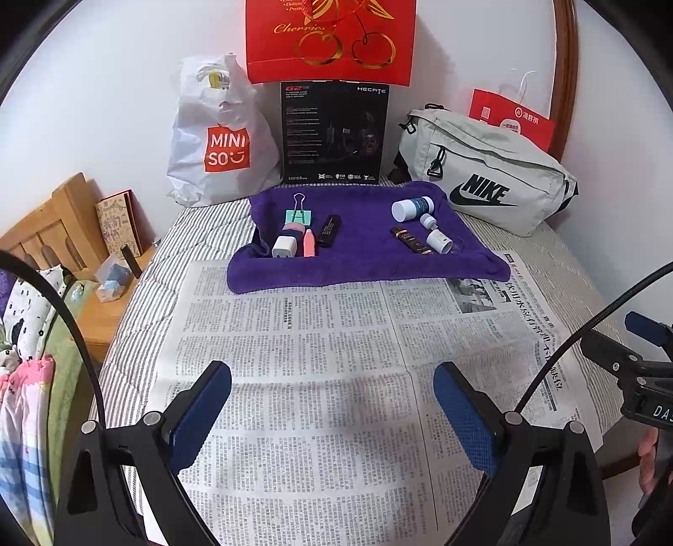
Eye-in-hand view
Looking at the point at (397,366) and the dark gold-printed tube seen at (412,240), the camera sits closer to the point at (397,366).
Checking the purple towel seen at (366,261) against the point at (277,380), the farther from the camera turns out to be the purple towel seen at (366,261).
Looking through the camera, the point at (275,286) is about 12.6 inches away.
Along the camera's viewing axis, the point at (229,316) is 11.4 inches out.
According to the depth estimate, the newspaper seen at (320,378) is 9.3 inches from the camera.
